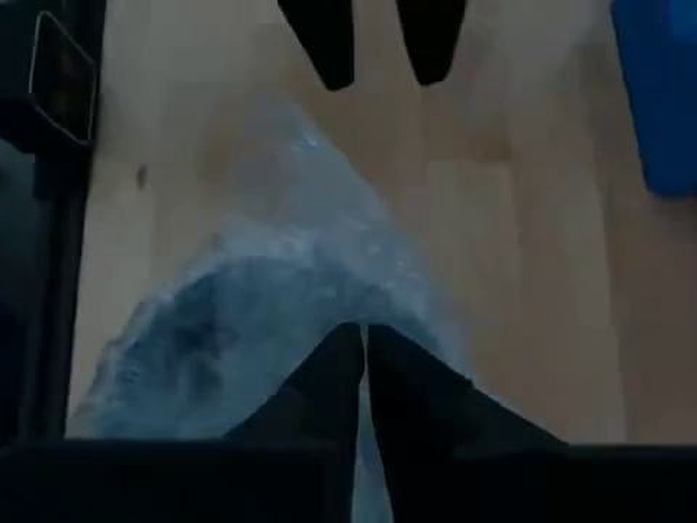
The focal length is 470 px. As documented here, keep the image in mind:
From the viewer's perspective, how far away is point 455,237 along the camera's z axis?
228mm

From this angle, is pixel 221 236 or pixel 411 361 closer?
pixel 411 361

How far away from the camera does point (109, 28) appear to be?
23.2cm

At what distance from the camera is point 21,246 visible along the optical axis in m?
0.204

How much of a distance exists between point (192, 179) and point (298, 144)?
2.12 inches

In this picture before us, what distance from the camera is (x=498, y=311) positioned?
222 millimetres

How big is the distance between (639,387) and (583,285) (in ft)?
0.168

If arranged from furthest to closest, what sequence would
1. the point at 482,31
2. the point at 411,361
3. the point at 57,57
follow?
the point at 482,31, the point at 57,57, the point at 411,361

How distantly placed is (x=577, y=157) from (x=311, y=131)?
0.135 metres

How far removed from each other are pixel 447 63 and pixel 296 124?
101mm

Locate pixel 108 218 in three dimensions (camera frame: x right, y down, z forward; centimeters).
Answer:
(-11.2, -2.0, 21.1)

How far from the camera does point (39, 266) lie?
0.202m

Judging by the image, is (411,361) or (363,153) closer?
(411,361)

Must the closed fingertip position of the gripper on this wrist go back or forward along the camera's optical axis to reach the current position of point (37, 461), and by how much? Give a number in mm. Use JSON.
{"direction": "back", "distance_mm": 78}

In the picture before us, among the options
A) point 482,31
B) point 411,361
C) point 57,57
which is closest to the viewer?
point 411,361

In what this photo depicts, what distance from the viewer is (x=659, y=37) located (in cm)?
23.0

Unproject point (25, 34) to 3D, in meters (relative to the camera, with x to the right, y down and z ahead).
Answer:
(-0.124, -0.087, 0.171)

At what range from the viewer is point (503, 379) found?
8.45 inches

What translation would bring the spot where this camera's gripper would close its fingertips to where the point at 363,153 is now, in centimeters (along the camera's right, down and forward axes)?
(0.4, -7.2, 12.3)

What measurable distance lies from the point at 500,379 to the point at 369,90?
153 millimetres

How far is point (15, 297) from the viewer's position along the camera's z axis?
0.655 feet

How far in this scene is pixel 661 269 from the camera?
23.7 centimetres

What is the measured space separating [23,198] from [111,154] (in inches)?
1.75

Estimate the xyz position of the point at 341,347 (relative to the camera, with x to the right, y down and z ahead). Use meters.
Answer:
(-0.001, 0.016, 0.088)

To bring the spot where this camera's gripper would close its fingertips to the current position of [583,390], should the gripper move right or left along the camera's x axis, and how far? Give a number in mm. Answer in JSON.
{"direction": "right", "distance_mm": 102}

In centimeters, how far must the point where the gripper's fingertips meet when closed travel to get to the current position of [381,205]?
12.7
